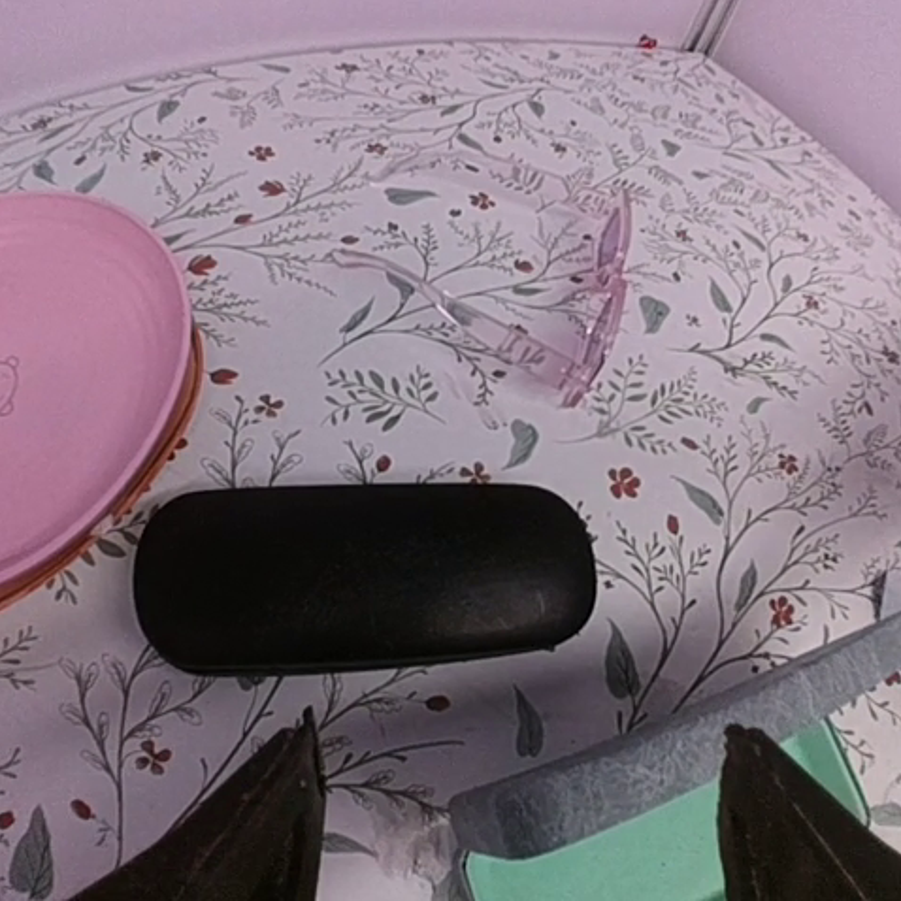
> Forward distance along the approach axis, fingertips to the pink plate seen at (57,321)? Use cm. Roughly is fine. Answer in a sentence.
Only counting the approach direction, the pink plate is forward of the fingertip plane by 16cm.
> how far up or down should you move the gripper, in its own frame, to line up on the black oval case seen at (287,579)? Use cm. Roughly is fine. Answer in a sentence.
The TCP, moving up or down in the gripper's frame to center on the black oval case seen at (287,579), needs to go 3cm down.
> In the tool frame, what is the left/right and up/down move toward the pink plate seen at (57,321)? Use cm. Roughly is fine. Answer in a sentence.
The in-plane displacement from the gripper axis to the pink plate seen at (57,321) amounts to 20cm to the left and 4cm up.
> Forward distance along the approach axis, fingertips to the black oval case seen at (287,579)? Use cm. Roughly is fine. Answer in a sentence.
Only counting the approach direction, the black oval case is forward of the fingertip plane by 9cm.
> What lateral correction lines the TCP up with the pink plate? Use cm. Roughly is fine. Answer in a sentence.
The lateral offset of the pink plate from the gripper fingertips is 20cm to the left.
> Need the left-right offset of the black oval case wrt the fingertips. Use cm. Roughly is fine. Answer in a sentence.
The TCP must translate sideways to align with the black oval case, by 7cm to the left.
